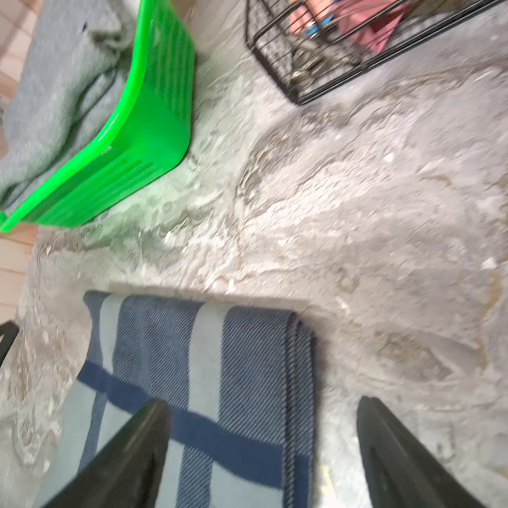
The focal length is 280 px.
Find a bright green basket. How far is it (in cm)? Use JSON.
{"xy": [139, 145], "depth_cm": 30.1}
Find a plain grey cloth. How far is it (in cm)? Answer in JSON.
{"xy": [79, 55], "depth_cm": 26.5}
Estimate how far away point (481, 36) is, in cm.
18.2
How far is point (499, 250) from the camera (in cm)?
14.9
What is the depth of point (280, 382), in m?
0.177
